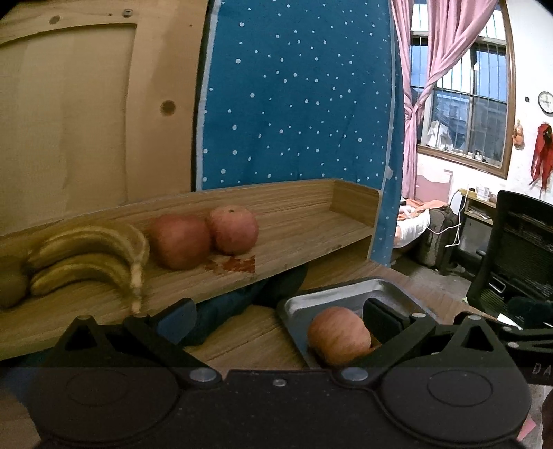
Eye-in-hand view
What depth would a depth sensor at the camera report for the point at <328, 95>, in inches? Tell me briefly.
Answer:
The camera is 16.2 inches from the point at <328, 95>.
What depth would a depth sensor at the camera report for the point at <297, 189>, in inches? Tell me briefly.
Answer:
The camera is 17.6 inches from the point at <297, 189>.
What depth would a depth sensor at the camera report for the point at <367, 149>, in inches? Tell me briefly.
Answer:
The camera is 20.0 inches from the point at <367, 149>.
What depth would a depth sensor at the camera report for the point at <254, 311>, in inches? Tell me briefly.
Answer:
The camera is 13.0 inches from the point at <254, 311>.
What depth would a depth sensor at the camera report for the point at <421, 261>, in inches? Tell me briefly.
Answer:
The camera is 79.3 inches from the point at <421, 261>.
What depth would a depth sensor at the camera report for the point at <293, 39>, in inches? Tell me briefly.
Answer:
The camera is 12.4 inches from the point at <293, 39>.
